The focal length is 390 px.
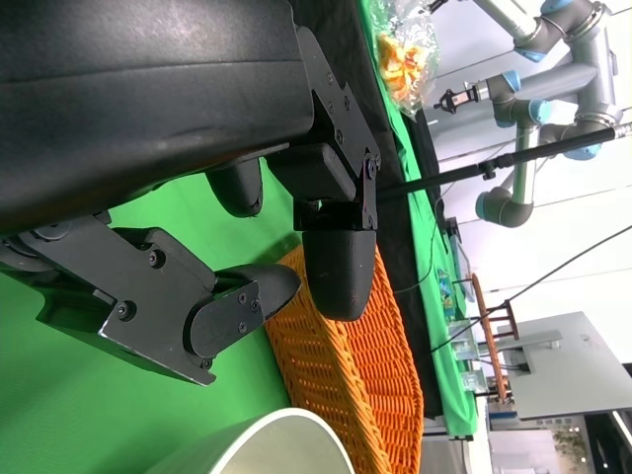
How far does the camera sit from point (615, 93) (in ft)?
4.52

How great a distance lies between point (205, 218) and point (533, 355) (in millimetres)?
1465

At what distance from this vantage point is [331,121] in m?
0.13

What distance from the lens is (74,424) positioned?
188 mm

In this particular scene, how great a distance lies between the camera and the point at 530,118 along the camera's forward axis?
1.24 m

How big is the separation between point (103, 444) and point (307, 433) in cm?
10.8

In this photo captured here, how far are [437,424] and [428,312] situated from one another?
0.31 m

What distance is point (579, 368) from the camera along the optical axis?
1.29 meters

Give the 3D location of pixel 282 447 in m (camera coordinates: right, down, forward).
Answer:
(-0.024, 0.129, 0.235)

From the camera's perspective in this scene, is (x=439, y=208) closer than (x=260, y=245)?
No

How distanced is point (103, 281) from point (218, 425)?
0.23 m

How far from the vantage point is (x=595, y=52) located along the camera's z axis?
1324 millimetres

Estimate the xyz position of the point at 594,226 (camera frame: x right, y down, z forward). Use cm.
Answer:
(126.5, -5.1, 177.6)

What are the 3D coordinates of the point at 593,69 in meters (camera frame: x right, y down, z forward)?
(0.954, -0.590, 1.342)

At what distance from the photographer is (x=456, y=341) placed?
983mm

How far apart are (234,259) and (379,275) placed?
195 mm

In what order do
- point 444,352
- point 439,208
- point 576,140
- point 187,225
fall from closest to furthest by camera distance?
point 187,225 < point 576,140 < point 444,352 < point 439,208

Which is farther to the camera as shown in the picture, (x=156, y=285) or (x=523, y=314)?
(x=523, y=314)

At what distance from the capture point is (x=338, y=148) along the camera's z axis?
13.5 cm

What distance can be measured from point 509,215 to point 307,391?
129.0 cm

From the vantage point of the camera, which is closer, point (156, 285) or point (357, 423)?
point (156, 285)

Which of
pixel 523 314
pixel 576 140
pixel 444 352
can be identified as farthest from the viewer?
pixel 523 314

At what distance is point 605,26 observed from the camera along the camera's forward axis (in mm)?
1289
